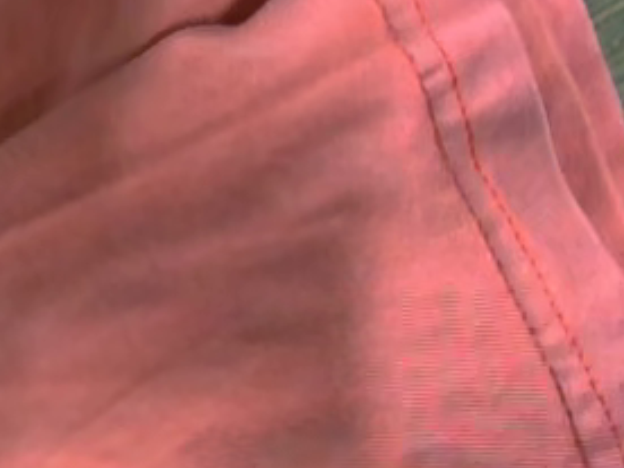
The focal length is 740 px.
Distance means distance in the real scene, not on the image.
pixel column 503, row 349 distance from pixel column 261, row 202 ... 56 mm
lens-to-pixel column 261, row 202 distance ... 159 mm
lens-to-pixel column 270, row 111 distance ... 155 mm
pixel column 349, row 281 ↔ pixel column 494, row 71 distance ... 49 mm
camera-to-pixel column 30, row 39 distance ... 172 mm
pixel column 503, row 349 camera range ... 149 mm
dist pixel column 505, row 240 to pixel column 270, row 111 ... 53 mm
